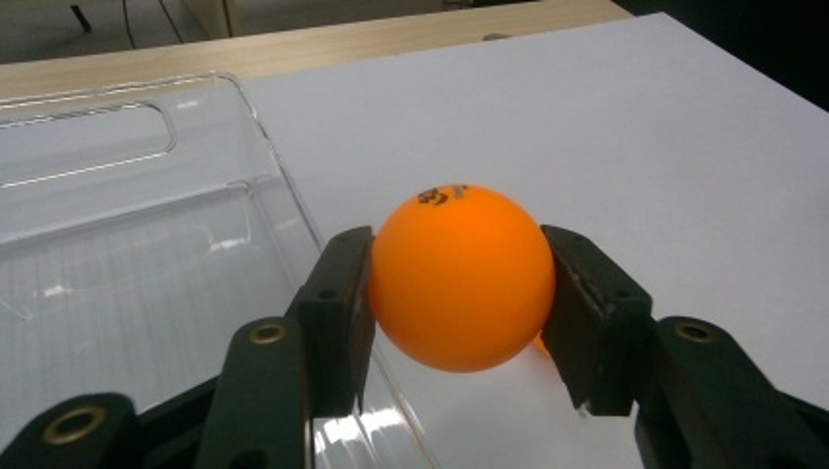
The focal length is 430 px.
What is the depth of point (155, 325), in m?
0.207
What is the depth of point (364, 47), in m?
0.430
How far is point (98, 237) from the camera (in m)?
0.231
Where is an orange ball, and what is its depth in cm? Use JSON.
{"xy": [462, 280], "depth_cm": 6.7}
